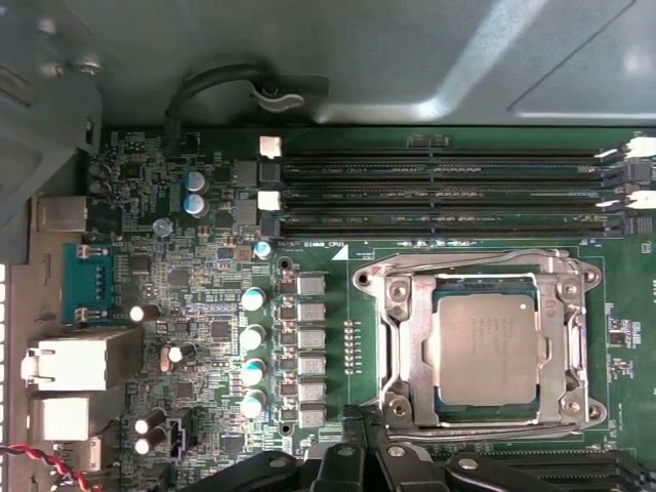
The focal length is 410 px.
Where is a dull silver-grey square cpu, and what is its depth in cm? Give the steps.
Pixel: (486, 346)
Opposite edges: (486, 293), (486, 406)
Size in the image = 406 - 293 = 113 px
True size ≈ 4.4 cm
Distance = focal length · true size / size in the image = 410 · 4.4 / 113 = 16.0 cm
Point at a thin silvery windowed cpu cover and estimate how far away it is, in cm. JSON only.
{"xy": [560, 349], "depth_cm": 16.0}
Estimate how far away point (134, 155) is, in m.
0.17
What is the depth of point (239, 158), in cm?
16.8
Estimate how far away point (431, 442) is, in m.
0.16
